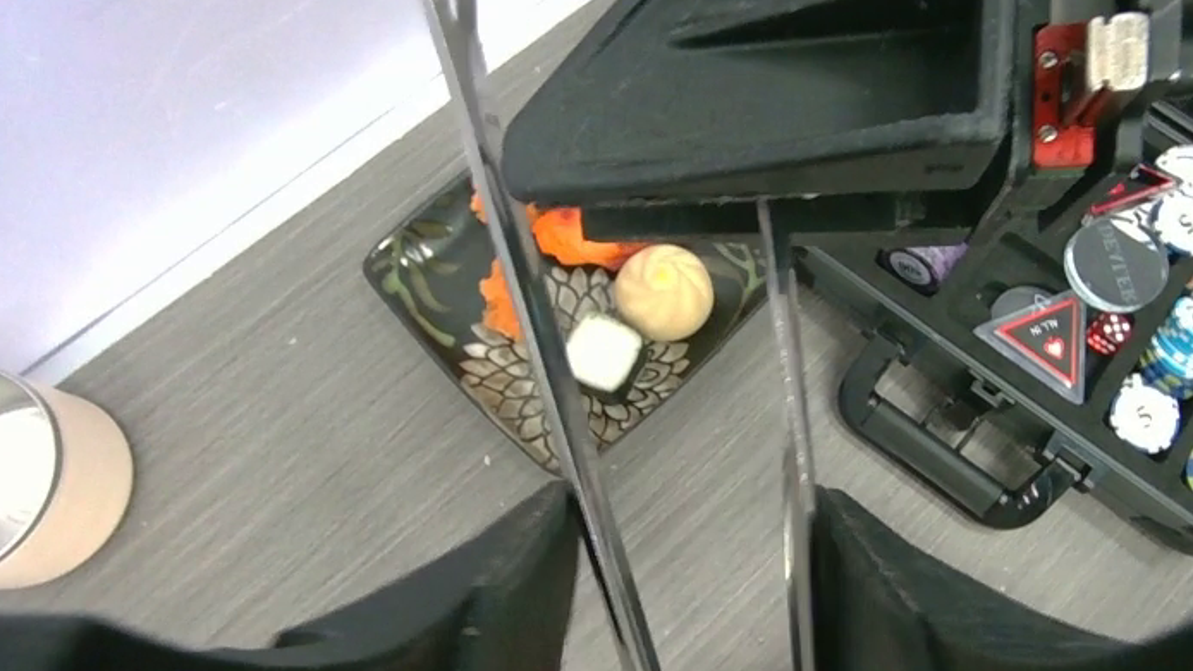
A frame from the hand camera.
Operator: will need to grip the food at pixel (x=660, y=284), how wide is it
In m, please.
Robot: 0.058 m
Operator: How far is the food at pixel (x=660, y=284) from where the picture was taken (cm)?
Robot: 43.2 cm
